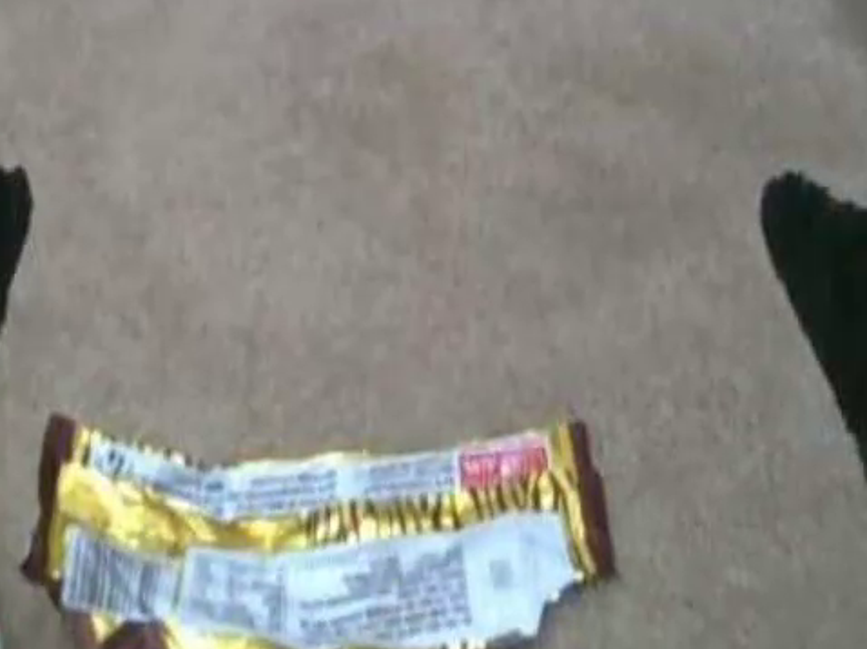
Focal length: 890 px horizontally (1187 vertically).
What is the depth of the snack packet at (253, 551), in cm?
31.2
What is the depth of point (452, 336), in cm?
39.4
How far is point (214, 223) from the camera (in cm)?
46.2
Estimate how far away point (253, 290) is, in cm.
42.8
